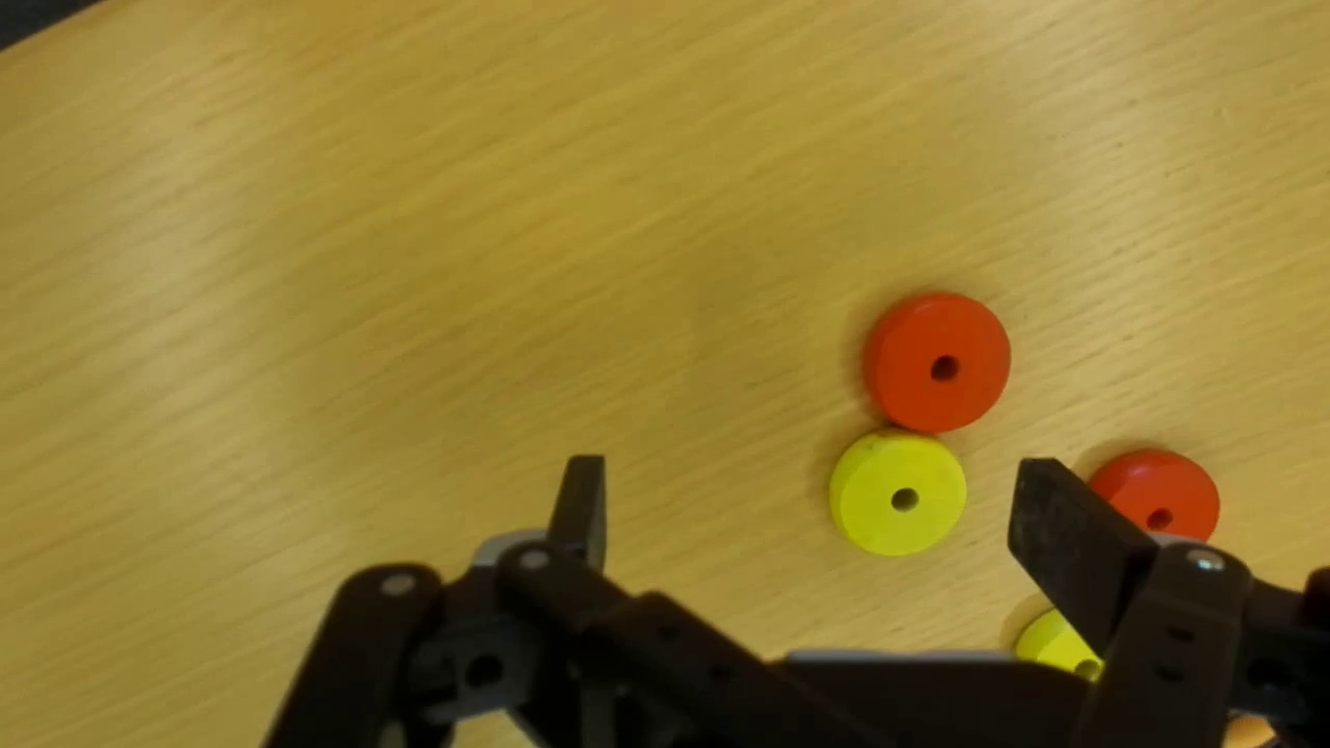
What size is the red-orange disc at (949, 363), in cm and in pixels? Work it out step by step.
Real size ≈ 3.7 cm
Opposite edges: (865, 363), (1010, 363)
Apparent size = 1010 - 865 = 145 px
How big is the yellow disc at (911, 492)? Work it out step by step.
Real size ≈ 3.7 cm
Opposite edges: (830, 492), (965, 492)
Apparent size = 965 - 830 = 135 px
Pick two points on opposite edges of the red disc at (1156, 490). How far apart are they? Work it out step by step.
Real size ≈ 3.5 cm
Opposite edges: (1091, 479), (1219, 501)
Apparent size = √((1219 - 1091)² + (501 - 479)²) = 130 px
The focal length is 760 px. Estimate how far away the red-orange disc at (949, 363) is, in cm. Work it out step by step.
Distance from the camera = focal length × real size / apparent size = 760 × 3.7 / 145 = 19.4 cm
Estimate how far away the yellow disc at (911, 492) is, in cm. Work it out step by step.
Distance from the camera = focal length × real size / apparent size = 760 × 3.7 / 135 = 20.8 cm
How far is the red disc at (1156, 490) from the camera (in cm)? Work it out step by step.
Distance from the camera = focal length × real size / apparent size = 760 × 3.5 / 130 = 20.5 cm
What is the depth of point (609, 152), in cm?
18.0
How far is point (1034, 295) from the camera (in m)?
0.200
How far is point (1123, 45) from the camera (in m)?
0.179
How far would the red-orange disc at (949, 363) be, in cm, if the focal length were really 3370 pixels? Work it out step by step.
Distance from the camera = focal length × real size / apparent size = 3370 × 3.7 / 145 = 86.0 cm
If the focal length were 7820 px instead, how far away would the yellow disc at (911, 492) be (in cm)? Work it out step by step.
Distance from the camera = focal length × real size / apparent size = 7820 × 3.7 / 135 = 214.3 cm
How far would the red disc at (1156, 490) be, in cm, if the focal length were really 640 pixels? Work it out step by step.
Distance from the camera = focal length × real size / apparent size = 640 × 3.5 / 130 = 17.2 cm
